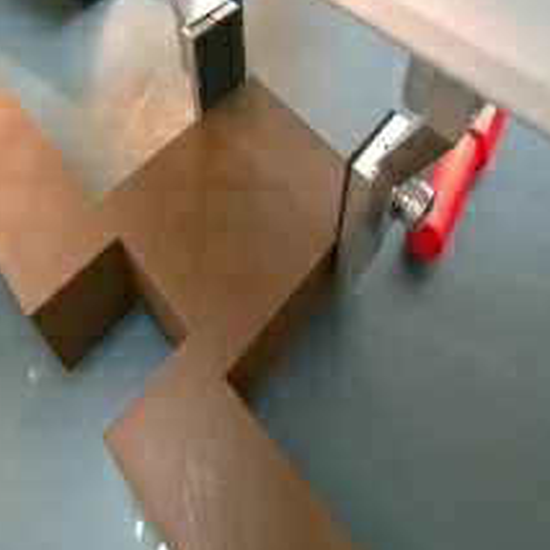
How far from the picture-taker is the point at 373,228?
12.7cm

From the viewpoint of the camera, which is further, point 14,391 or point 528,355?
point 528,355

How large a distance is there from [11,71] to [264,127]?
0.442ft

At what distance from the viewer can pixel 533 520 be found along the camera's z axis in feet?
0.426

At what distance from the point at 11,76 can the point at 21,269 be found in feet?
0.359

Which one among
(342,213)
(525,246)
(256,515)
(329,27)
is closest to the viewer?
(256,515)

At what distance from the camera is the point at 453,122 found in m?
0.096

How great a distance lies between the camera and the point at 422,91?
98mm

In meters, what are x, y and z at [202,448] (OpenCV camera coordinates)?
(-0.019, 0.034, 0.104)

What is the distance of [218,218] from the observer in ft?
0.440

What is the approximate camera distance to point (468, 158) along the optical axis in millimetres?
168

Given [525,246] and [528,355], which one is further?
[525,246]

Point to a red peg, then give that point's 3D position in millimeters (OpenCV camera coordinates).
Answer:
(450, 189), at (69, -25, 159)

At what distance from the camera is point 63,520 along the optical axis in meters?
0.118

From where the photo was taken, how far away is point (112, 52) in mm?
201

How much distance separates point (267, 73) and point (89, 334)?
0.129 m

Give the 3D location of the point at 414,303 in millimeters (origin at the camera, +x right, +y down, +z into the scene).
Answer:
(54, 8, 158)

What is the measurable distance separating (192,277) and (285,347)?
3.9 cm
